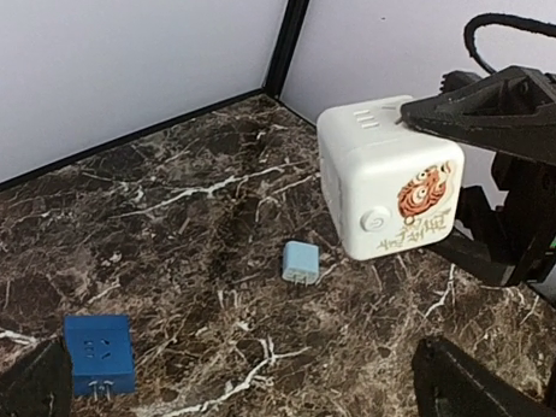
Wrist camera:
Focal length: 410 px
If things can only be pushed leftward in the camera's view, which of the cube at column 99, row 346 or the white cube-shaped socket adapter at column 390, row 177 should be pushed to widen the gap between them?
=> the cube
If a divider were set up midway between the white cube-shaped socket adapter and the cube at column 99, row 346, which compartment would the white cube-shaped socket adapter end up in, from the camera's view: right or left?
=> right
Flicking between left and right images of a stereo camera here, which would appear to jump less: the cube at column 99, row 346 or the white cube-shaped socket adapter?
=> the cube
